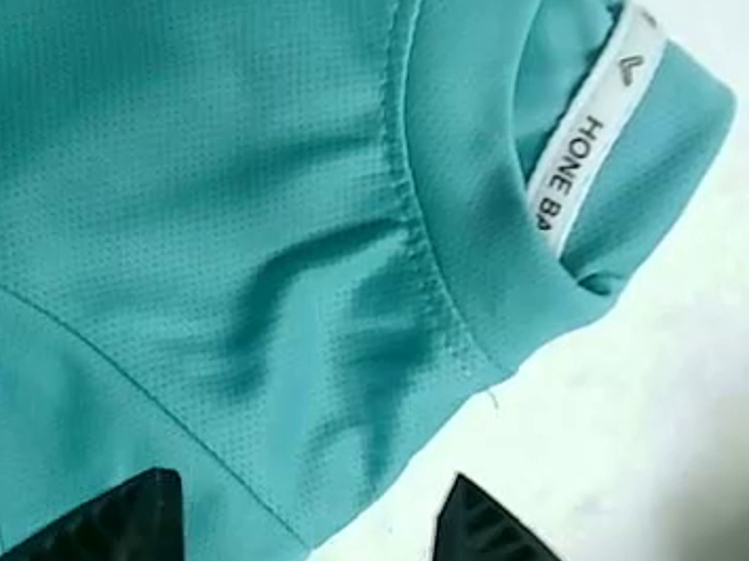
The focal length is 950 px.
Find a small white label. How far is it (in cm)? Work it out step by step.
Pixel: (602, 108)
Endpoints: (538, 229), (650, 16)
Size in the image = √((650 − 538)² + (229 − 16)²) = 241 px
Actual size ≈ 4.0 cm
Distance = focal length × actual size ÷ size in the image = 950 × 4.0 ÷ 241 = 15.8 cm
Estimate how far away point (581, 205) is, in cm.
16.4
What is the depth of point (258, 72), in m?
0.166
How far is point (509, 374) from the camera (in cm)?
17.6
